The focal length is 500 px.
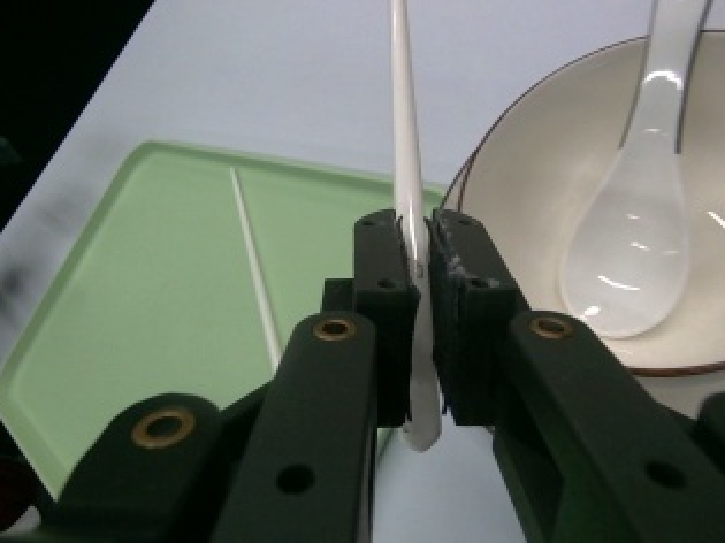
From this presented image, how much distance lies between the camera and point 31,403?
424 millimetres

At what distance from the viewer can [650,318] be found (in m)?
0.168

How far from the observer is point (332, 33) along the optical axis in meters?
0.400

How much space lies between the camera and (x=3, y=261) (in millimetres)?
579

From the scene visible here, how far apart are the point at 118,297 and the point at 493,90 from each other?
326 millimetres

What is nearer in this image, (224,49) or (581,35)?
(581,35)

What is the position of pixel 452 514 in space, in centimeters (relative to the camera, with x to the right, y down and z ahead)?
(3.7, 9.9, 20.3)

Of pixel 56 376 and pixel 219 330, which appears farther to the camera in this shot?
pixel 56 376

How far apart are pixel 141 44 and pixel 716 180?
0.653m

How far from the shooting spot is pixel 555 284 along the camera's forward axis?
0.619 ft

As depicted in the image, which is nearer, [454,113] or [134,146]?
[454,113]

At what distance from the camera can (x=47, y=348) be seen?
444 mm

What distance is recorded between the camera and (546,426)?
0.205 ft

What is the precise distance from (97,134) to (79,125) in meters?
0.063

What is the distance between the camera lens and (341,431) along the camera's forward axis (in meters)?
0.056

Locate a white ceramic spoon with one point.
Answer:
(627, 226)

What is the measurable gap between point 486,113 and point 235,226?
18.8 cm

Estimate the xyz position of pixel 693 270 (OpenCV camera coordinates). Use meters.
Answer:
(0.115, 0.000, 0.167)
